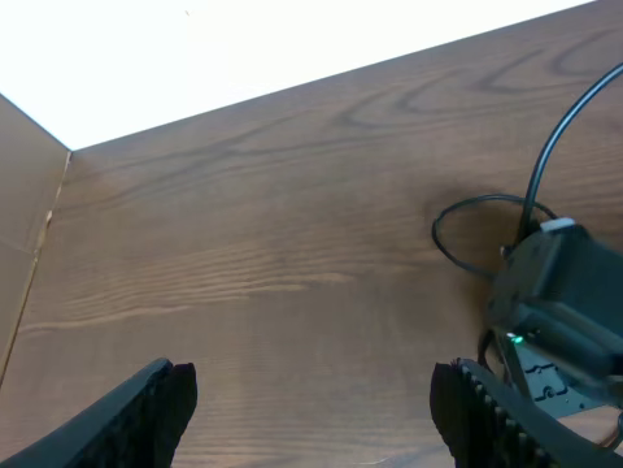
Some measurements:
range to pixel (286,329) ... 497 mm
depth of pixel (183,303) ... 561 mm
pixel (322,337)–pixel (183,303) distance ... 201 mm
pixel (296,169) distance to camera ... 606 mm
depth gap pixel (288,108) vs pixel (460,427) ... 594 mm
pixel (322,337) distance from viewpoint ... 480 mm
